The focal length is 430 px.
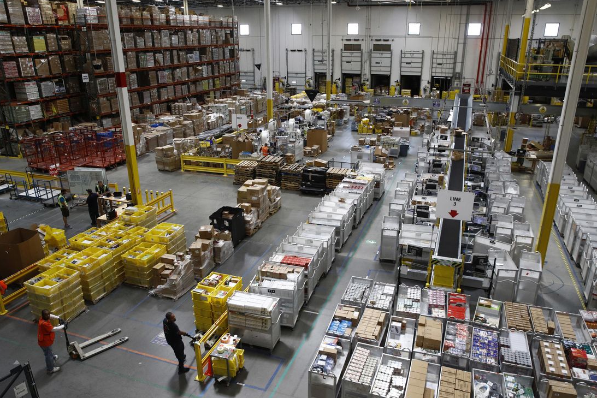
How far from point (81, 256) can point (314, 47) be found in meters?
36.6

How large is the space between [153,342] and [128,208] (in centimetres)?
575

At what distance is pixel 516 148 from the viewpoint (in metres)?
24.6

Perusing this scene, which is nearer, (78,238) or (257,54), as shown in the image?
(78,238)

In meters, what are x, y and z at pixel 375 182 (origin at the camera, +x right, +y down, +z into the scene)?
(3.03, -0.66, 16.88)

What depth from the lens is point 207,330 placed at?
940cm

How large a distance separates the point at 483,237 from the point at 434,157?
21.7 ft

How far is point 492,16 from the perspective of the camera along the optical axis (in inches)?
1404

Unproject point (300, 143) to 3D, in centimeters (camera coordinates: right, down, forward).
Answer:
(9, -282, 2183)

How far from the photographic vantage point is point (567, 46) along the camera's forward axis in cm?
2090

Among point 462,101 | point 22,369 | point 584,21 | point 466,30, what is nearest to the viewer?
point 22,369

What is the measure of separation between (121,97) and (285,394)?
10.5 metres

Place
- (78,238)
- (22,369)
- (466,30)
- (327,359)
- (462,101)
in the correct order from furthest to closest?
(466,30) → (462,101) → (78,238) → (327,359) → (22,369)

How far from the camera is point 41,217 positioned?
15404 millimetres

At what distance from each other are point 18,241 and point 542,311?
1300cm

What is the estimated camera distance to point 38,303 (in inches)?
379

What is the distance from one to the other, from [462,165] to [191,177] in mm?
11790

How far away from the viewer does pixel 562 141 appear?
33.9 feet

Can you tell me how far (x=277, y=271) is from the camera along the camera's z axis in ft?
32.6

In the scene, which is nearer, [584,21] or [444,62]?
[584,21]

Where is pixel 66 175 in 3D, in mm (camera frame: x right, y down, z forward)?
(-10107, -1020, 18824)

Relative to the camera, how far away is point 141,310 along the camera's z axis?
10.4m
